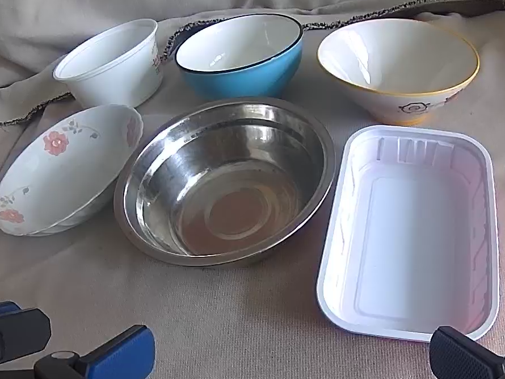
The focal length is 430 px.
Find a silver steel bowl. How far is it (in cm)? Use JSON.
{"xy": [233, 175], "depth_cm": 38.5}
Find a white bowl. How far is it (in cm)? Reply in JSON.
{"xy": [63, 177], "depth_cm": 42.9}
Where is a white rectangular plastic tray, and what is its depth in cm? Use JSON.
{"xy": [409, 262], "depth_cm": 30.6}
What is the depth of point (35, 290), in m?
0.341
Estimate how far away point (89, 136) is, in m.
0.452
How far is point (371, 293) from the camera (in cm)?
29.6
